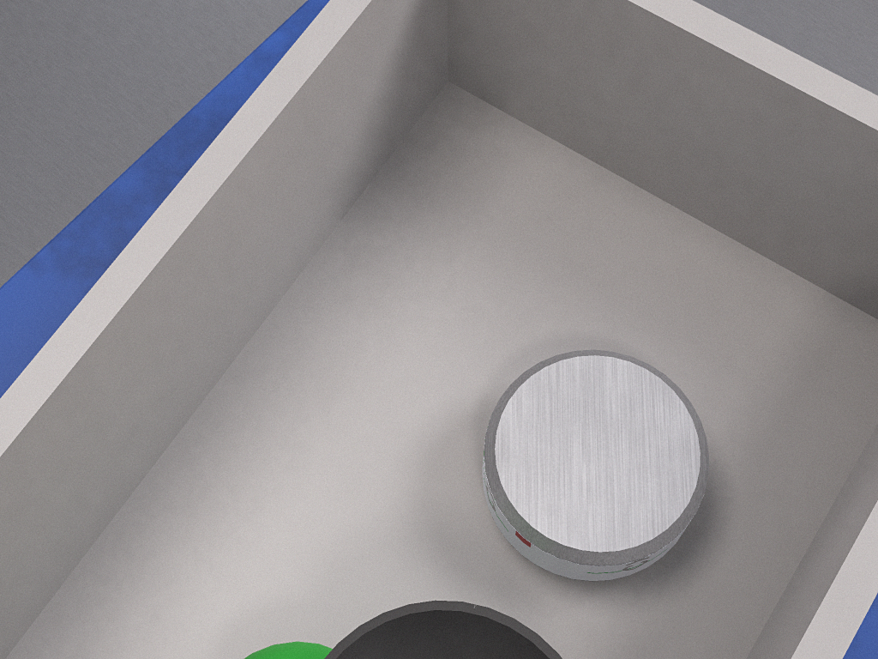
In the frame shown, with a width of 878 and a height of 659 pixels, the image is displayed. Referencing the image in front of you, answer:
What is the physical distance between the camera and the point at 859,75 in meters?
1.624

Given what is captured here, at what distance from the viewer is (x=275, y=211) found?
51.3cm

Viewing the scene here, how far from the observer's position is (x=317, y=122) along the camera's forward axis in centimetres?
50.3

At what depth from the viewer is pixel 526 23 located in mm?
536

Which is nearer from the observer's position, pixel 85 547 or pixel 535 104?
pixel 85 547

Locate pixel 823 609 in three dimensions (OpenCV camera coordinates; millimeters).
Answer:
(114, 83, 401)

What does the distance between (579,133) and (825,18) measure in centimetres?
119.0

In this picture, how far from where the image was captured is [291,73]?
47.5 centimetres

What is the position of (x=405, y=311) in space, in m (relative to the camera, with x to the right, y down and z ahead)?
(-0.014, -0.007, 0.567)

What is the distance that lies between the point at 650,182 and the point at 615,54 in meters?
0.079

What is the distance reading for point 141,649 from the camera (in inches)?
20.22

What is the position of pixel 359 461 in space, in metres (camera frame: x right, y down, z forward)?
(-0.032, 0.053, 0.542)

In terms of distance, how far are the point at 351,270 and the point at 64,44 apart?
119.9 cm

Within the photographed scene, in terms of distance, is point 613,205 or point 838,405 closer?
point 838,405

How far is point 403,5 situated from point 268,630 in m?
0.244

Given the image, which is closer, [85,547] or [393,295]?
[85,547]

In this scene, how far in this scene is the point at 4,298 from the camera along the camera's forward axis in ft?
1.883

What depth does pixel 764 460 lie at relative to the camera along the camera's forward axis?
54.1 centimetres

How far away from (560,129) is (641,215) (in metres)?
0.052

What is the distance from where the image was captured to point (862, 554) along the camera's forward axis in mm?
407

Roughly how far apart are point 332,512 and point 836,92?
0.246m
